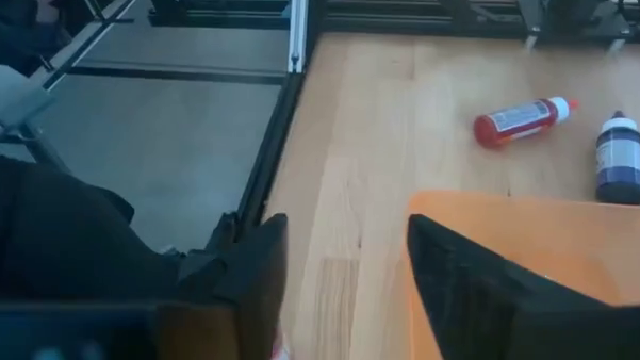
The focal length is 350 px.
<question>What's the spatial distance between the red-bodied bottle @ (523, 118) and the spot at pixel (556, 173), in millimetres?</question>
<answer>64 mm.</answer>
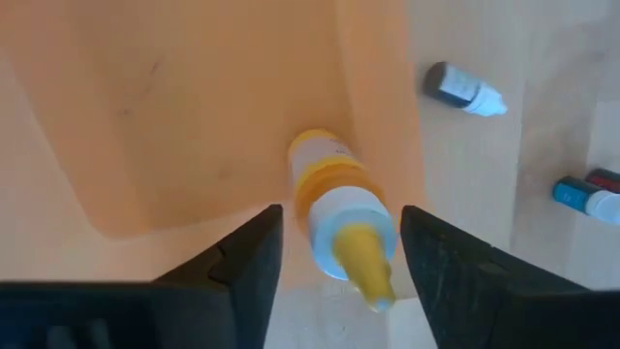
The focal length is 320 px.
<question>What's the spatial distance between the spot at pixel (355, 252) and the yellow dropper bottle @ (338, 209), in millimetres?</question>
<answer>14 mm.</answer>
